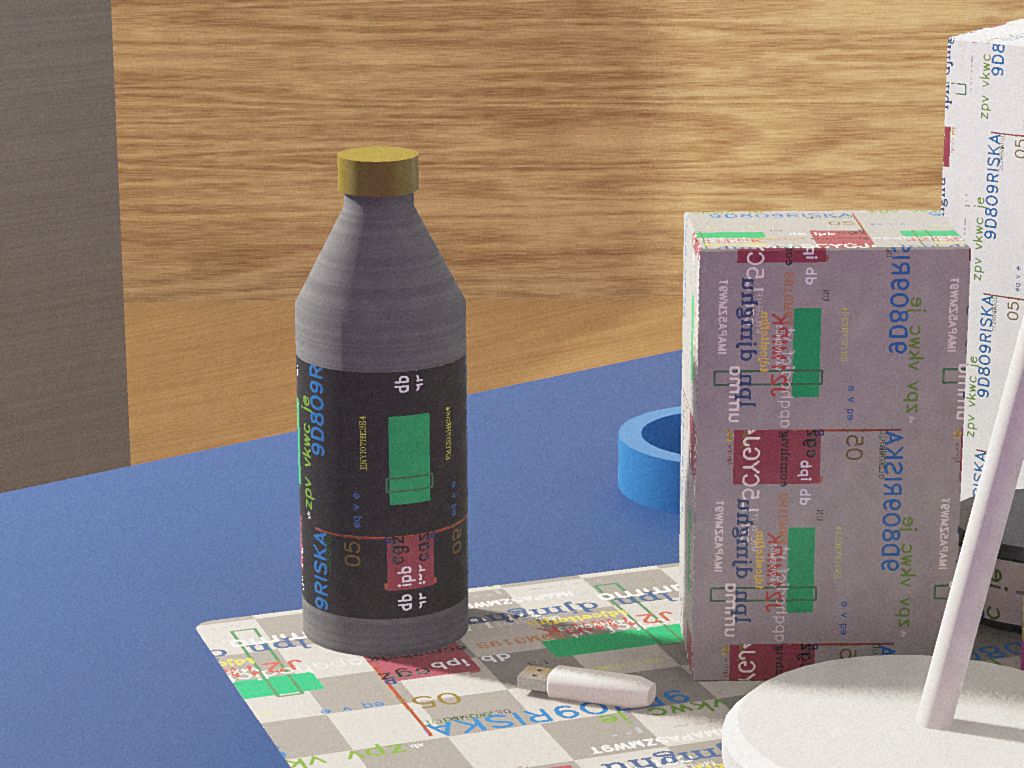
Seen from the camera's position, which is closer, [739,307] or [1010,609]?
[739,307]

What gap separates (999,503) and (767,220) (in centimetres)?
16.1

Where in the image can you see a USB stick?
[589,685]

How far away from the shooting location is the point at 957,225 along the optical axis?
1.14 m

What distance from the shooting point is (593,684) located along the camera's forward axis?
98.2 cm

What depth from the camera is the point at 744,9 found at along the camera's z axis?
4392 millimetres

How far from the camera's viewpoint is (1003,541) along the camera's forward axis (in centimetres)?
104.9

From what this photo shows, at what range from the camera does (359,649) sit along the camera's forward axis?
1031mm

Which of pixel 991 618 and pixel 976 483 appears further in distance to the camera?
pixel 976 483

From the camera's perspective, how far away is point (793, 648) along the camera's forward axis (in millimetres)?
1002

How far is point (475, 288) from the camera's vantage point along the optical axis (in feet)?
14.77

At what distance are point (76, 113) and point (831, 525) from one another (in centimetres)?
143.8

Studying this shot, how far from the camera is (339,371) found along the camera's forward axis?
1.00 m

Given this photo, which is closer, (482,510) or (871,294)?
(871,294)

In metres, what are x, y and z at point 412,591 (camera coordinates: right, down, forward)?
(-0.037, 0.078, 1.026)

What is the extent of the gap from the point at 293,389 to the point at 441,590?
295.8 cm

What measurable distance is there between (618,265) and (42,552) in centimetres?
338.2

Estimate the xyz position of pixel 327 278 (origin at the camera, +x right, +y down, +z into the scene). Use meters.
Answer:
(-0.068, -0.039, 1.006)

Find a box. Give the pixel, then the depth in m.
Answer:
(819, 436), 0.980 m
